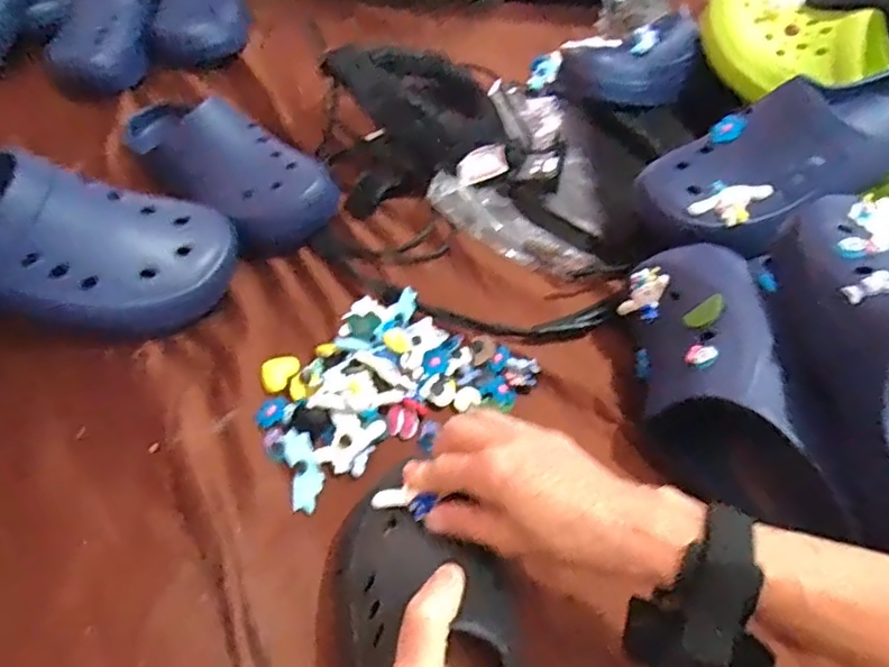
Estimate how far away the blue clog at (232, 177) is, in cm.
62.3
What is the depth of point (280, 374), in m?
0.52
